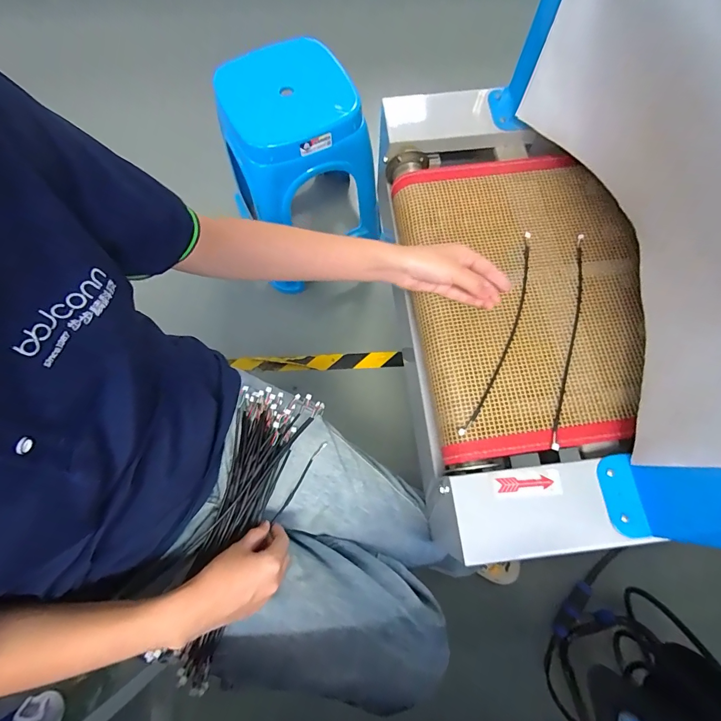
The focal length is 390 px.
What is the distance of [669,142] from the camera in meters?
0.413

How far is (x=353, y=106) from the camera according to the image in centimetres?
81.1

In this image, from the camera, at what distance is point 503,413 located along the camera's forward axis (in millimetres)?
437

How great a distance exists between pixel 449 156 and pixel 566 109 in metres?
0.162

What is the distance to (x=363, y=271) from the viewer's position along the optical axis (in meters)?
0.430

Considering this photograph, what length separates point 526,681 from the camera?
2.605ft

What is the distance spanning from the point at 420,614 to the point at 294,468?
219mm

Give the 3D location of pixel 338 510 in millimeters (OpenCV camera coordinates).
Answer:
(-29, 192, 502)

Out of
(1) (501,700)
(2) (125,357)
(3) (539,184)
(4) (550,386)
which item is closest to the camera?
(2) (125,357)

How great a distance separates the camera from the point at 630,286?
0.482 m

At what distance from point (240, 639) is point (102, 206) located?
1.389 feet

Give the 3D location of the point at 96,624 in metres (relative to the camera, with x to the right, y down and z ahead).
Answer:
(-0.214, 0.215, 0.317)

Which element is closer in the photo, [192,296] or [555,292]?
[555,292]

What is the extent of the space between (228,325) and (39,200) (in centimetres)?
93.3

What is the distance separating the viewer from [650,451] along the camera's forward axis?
0.376 metres

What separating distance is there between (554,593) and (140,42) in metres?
2.487

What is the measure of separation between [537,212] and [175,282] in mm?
970

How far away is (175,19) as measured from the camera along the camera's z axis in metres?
1.644

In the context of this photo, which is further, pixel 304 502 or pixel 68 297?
pixel 304 502

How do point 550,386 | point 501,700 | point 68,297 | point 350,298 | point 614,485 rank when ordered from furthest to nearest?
point 350,298 > point 501,700 > point 550,386 > point 614,485 > point 68,297

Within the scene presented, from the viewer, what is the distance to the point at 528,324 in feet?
1.555

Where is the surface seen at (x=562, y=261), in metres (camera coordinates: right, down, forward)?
(0.257, -0.126, 0.497)

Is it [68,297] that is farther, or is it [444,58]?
[444,58]
